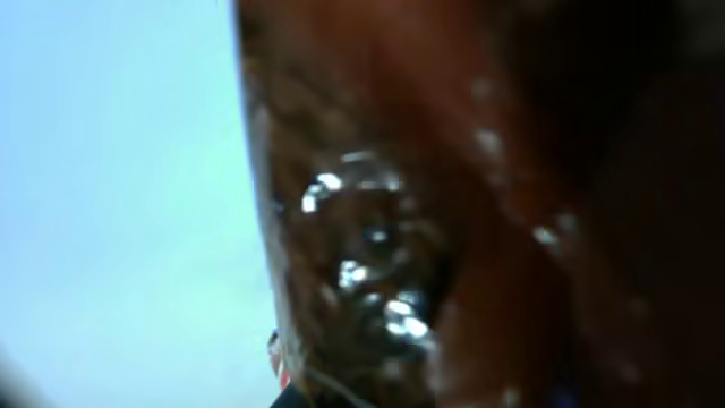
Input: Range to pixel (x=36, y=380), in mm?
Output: 295 millimetres
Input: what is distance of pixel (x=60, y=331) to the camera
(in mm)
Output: 270 millimetres
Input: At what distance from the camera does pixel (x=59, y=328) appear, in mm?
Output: 267 millimetres
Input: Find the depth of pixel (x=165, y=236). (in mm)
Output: 236 millimetres
